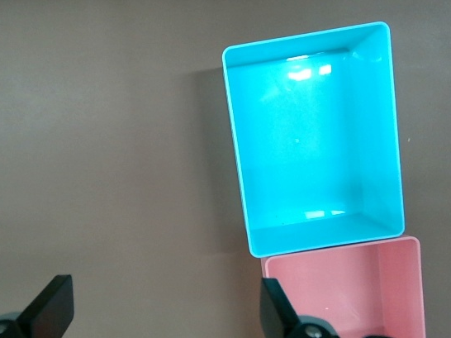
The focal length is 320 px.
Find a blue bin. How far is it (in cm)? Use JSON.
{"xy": [310, 96], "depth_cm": 56.1}
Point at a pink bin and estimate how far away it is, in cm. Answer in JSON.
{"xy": [362, 287], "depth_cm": 60.1}
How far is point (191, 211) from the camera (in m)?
0.59
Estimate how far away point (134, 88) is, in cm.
56.5
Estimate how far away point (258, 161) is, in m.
0.58
